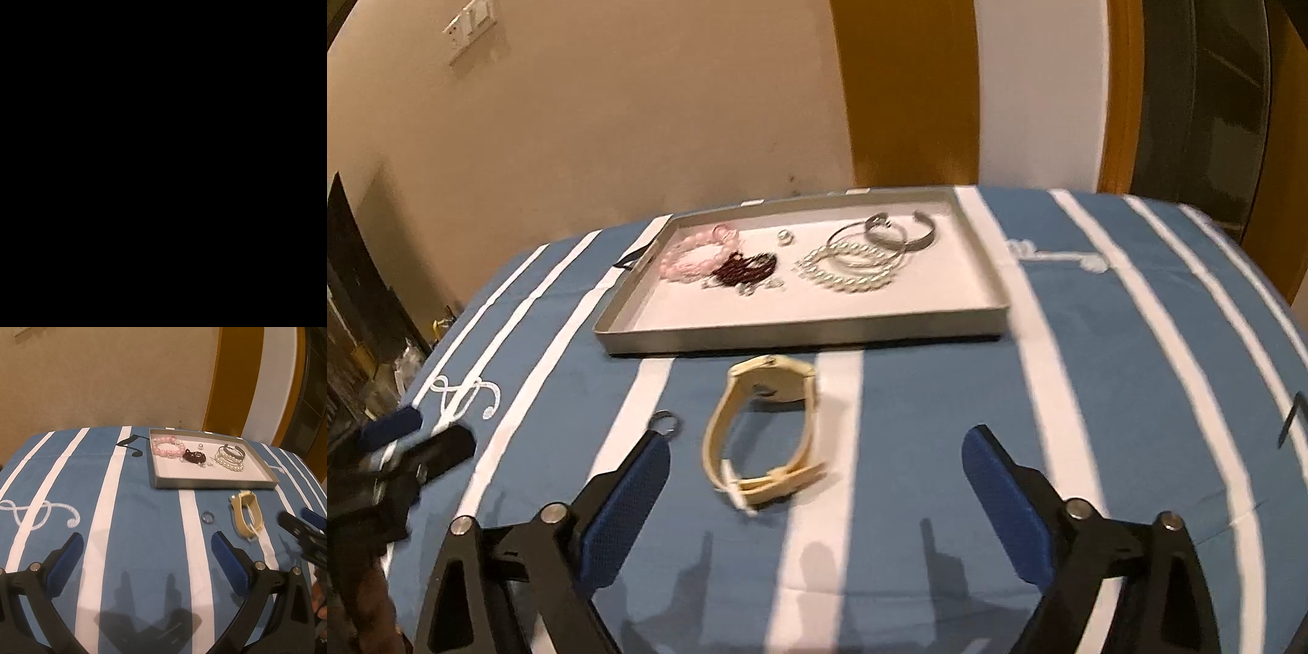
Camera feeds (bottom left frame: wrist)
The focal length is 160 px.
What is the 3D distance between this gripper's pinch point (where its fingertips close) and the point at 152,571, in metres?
0.073

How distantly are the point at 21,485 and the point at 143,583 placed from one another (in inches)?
12.14

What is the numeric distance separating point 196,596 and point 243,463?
0.344 metres

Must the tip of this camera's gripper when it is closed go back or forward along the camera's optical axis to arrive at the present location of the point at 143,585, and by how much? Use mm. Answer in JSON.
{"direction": "forward", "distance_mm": 24}

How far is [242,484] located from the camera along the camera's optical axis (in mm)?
279

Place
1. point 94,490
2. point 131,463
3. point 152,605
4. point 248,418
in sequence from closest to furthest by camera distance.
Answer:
point 152,605 < point 94,490 < point 131,463 < point 248,418

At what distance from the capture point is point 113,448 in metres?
0.340

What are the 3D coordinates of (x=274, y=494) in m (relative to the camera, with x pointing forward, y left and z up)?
(0.303, -0.270, -0.009)

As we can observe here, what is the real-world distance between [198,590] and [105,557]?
12.3cm

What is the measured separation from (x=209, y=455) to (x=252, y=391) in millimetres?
325

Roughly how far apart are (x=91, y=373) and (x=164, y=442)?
12.53 inches

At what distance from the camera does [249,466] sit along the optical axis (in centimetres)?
36.7

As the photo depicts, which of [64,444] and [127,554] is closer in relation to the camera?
[127,554]

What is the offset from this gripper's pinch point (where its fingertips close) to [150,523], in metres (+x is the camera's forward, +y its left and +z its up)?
(0.086, 0.005, -0.011)

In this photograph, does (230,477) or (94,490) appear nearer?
(94,490)

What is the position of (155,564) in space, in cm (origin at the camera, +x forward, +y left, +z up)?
(17.5, 0.8, -9.1)

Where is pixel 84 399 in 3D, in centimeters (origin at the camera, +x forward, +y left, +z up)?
(38.5, 24.6, 29.4)

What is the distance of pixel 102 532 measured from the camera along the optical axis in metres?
0.193

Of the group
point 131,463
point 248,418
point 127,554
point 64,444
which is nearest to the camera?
point 127,554

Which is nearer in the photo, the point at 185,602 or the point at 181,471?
the point at 185,602

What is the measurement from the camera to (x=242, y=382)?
14.41 inches

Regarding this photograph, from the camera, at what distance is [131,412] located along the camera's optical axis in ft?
1.468

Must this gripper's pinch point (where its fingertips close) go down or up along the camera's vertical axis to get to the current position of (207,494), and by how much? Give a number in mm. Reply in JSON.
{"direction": "up", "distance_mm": 29}

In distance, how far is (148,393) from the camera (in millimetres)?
409

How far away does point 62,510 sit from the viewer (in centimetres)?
20.4

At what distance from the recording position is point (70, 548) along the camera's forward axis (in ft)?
0.264

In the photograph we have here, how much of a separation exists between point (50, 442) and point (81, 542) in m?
0.402
